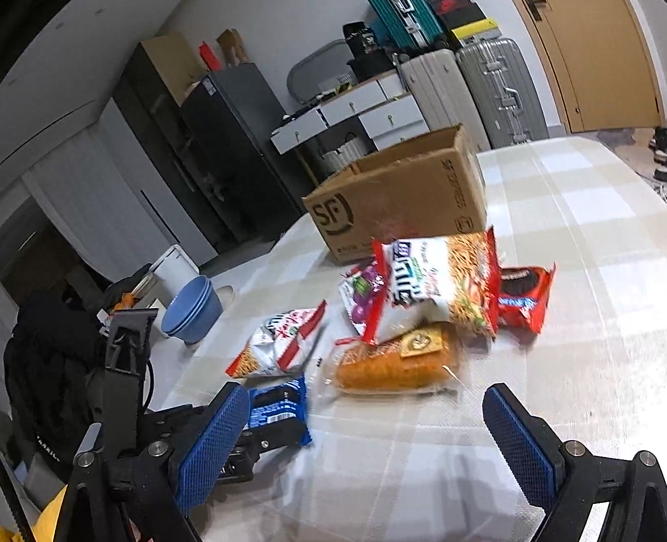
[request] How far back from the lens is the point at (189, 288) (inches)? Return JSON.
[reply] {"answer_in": 27.8}
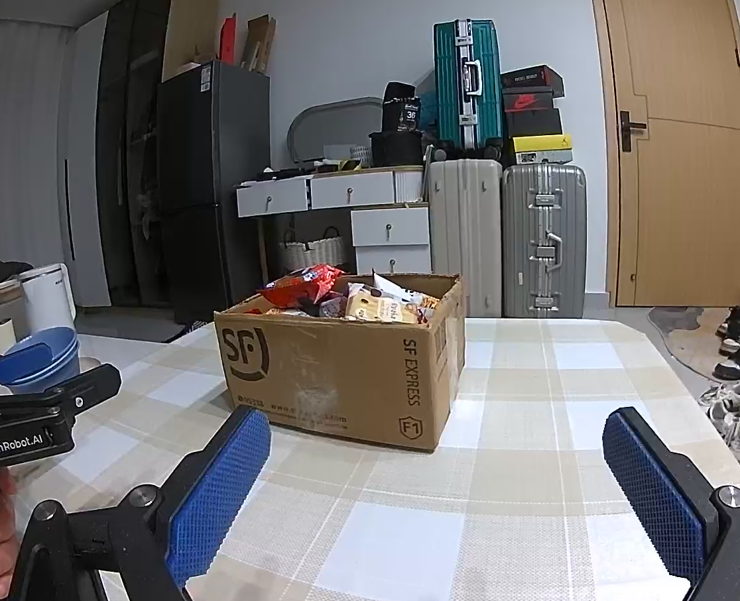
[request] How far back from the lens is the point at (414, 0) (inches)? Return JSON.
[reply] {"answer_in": 70.0}
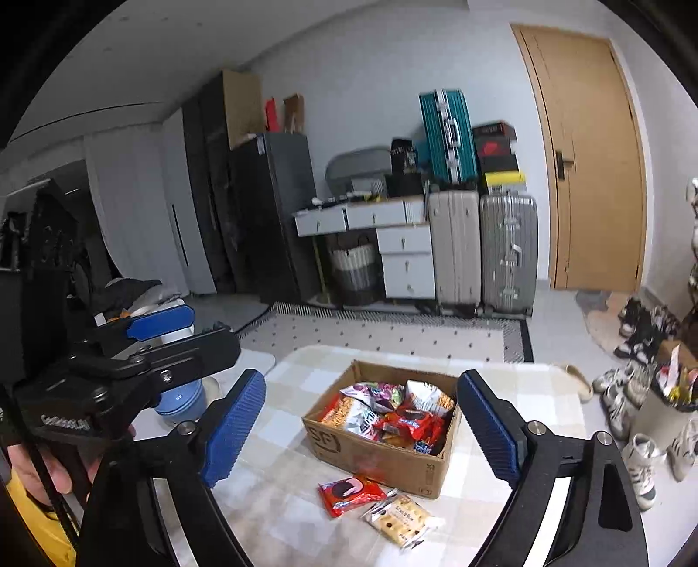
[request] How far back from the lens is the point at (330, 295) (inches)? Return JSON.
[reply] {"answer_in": 84.0}
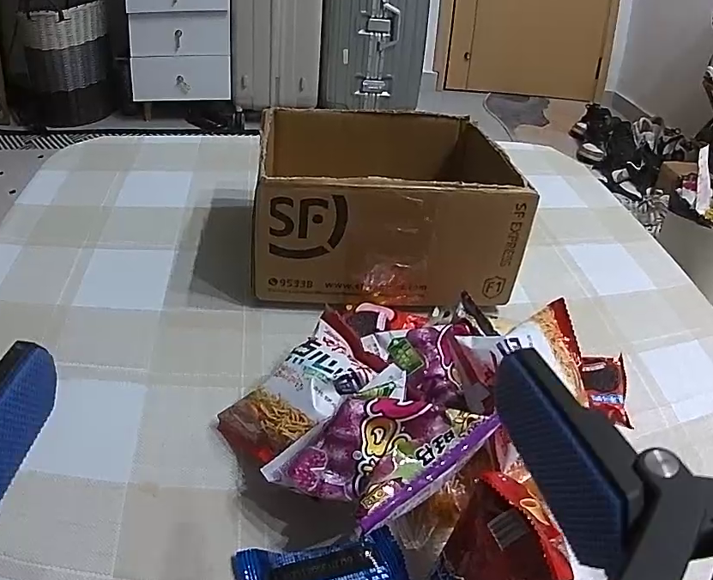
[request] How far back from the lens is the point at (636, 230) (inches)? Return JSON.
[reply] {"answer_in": 21.5}
